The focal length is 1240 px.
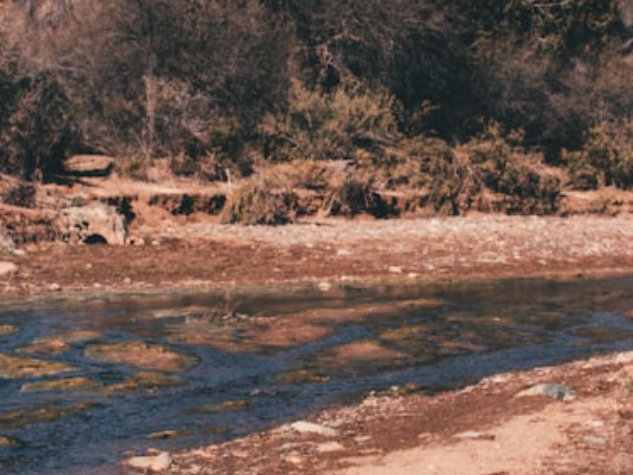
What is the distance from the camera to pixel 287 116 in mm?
26490

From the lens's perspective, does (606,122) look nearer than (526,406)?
No

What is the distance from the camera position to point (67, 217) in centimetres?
2081

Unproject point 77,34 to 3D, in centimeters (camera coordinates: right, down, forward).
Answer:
(-524, -446, 2717)

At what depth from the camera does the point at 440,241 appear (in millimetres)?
21905

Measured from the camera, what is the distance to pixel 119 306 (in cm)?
1632

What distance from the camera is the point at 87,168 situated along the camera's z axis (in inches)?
949

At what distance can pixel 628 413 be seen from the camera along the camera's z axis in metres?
9.73

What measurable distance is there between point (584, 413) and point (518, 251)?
39.5 feet

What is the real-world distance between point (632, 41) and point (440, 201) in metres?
12.6

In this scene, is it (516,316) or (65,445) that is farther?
(516,316)

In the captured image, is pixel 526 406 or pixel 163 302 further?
pixel 163 302

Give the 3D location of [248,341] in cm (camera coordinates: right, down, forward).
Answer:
(-75, 116, 1395)

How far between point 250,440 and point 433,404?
6.53 ft

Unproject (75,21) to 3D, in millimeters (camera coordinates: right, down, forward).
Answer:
(-5428, -4891, 27937)

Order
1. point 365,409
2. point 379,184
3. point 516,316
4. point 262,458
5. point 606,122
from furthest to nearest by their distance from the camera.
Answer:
1. point 606,122
2. point 379,184
3. point 516,316
4. point 365,409
5. point 262,458

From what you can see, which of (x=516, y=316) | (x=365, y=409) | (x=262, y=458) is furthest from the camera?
(x=516, y=316)

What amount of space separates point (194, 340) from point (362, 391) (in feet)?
9.65

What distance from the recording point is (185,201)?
75.9 ft

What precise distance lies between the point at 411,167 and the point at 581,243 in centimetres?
429

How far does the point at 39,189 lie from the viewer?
22.5 meters

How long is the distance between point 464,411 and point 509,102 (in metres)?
20.7

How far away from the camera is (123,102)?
26.0 m
